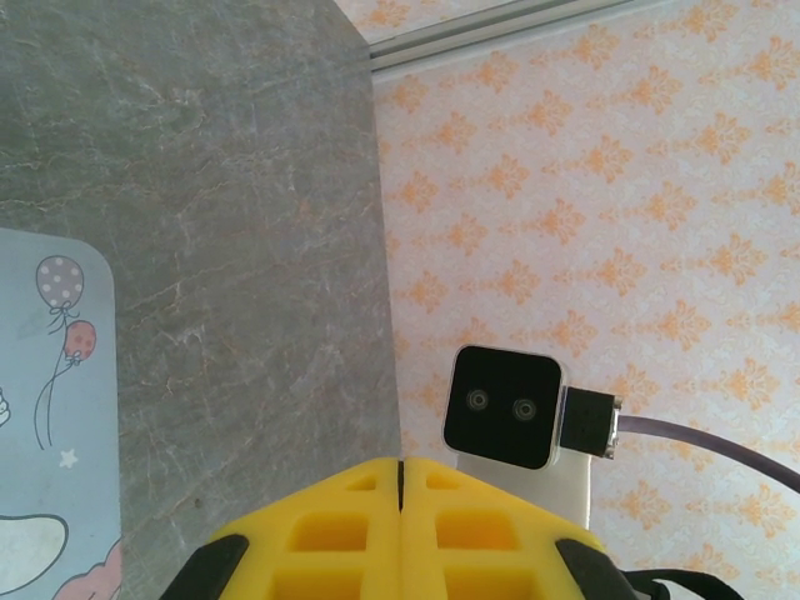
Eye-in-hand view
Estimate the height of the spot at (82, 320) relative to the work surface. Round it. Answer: 8cm
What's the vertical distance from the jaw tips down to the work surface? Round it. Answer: 19cm
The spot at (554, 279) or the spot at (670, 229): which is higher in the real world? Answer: the spot at (670, 229)
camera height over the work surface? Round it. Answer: 23cm
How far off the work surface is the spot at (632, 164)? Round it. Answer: 31cm
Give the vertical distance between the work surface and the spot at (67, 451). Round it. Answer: 7cm
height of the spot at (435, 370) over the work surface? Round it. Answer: 3cm
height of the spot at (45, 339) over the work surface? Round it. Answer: 8cm
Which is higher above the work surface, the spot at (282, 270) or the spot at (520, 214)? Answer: the spot at (520, 214)
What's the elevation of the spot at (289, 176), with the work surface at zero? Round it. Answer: 0cm
